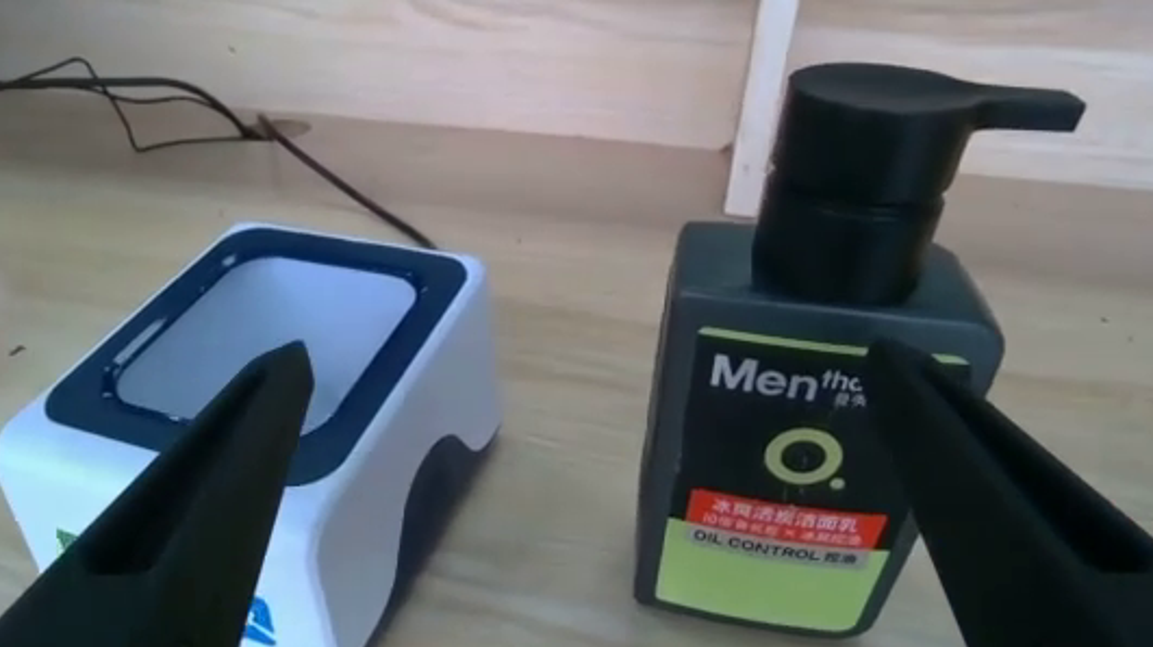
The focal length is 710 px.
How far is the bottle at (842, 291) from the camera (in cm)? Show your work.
True span ~ 13.4 cm
Edges: (733, 621), (915, 71)
Span in the image = sqrt((915 - 733)**2 + (621 - 71)**2) = 579 px
Distance from the camera = focal length * true span / span in the image = 710 * 13.4 / 579 = 16.4 cm
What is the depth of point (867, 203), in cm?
12.3
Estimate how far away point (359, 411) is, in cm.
17.2
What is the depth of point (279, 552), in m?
0.152
